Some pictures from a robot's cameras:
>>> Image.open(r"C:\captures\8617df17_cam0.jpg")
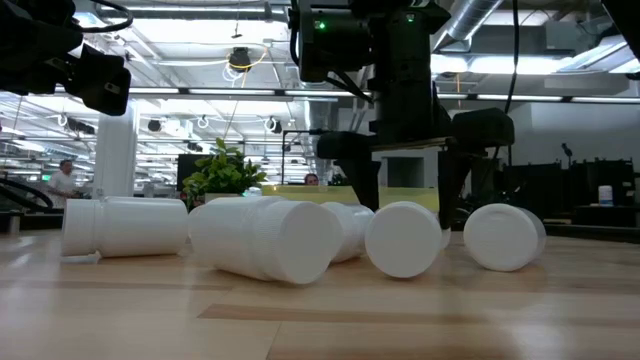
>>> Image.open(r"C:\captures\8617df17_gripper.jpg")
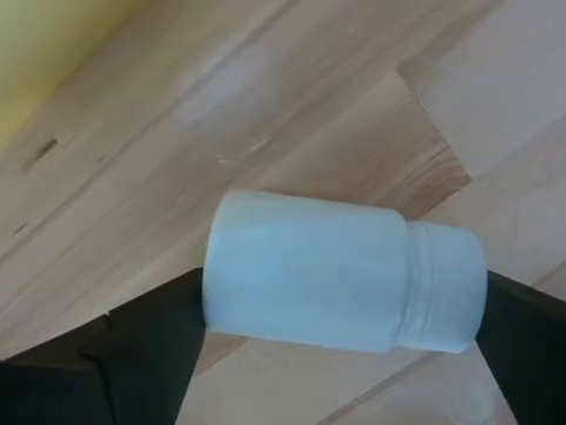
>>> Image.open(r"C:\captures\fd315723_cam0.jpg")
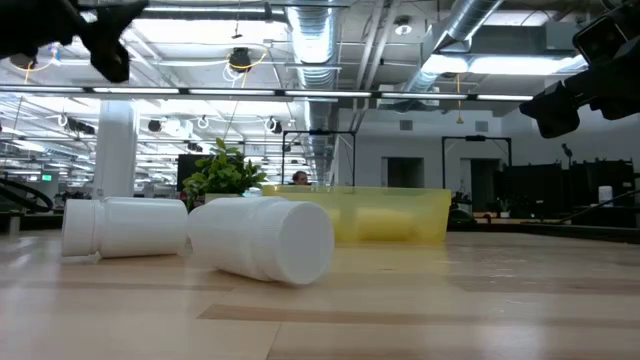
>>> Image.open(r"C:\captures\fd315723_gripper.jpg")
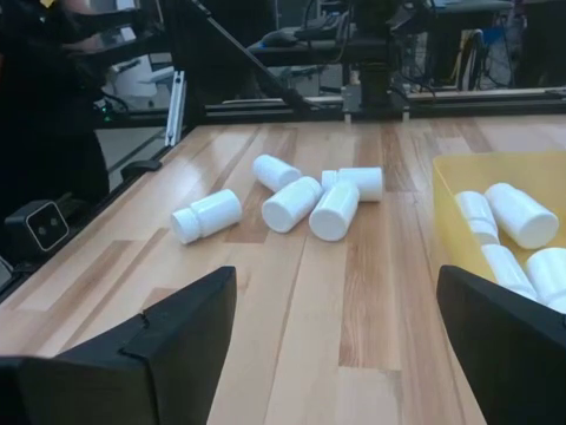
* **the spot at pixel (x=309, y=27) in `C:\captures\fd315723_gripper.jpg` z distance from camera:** 1283 millimeters
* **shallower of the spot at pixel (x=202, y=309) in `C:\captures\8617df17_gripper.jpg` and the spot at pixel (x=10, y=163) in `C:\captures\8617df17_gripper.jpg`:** the spot at pixel (x=202, y=309) in `C:\captures\8617df17_gripper.jpg`
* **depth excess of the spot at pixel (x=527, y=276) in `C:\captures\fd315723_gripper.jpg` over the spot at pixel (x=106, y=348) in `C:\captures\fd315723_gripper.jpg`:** 229 millimeters
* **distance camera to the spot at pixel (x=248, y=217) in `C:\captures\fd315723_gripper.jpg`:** 454 millimeters
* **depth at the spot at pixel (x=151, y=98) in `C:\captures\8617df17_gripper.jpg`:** 123 millimeters
